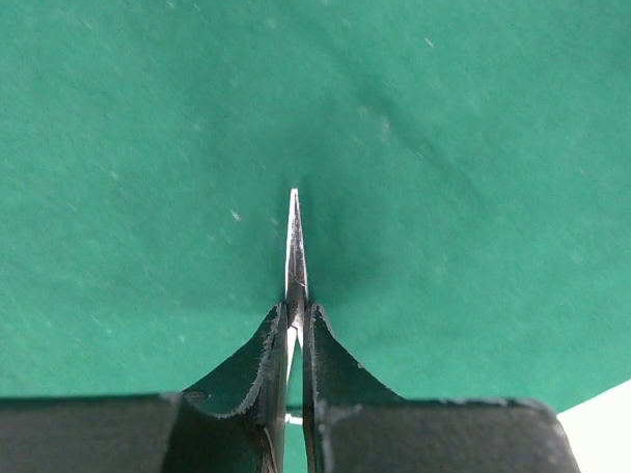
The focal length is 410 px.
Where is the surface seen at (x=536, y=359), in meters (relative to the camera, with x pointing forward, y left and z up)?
(0.179, -0.100, -0.056)

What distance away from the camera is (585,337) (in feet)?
0.56

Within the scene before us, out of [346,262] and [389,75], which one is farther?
[346,262]

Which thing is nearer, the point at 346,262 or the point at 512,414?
the point at 512,414

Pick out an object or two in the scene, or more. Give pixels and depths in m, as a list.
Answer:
- cloth (450,144): 0.117 m

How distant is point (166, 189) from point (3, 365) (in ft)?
0.39

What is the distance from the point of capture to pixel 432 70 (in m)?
0.10

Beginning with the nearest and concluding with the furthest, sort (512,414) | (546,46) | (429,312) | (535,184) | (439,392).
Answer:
(512,414) → (546,46) → (535,184) → (429,312) → (439,392)

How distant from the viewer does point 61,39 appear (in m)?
0.10

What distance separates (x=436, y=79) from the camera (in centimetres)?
10.6

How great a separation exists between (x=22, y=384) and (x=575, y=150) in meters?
0.23

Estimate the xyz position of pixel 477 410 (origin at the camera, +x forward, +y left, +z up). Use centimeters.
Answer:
(3.2, -1.3, -1.4)

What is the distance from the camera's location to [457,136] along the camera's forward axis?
11.5 cm

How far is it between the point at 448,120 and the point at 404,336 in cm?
9.2

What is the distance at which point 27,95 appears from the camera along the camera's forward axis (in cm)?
10.5

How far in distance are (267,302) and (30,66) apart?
3.92 inches

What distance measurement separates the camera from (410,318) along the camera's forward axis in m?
0.16

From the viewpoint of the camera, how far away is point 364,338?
167mm
